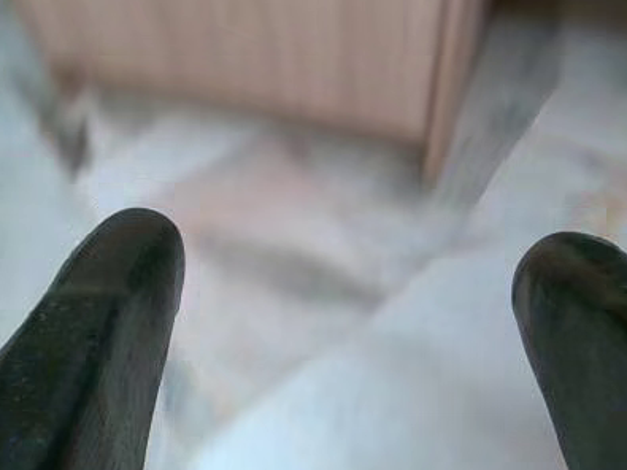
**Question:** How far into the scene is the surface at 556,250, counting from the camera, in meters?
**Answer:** 0.095 meters.

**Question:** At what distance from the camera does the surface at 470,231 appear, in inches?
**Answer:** 32.0 inches.

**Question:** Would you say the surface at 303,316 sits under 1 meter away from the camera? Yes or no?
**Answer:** Yes.

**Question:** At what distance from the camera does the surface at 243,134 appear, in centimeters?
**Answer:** 92.6 centimeters.

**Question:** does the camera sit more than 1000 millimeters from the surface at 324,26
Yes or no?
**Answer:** No.

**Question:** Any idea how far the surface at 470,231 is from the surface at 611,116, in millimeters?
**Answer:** 304 millimeters.

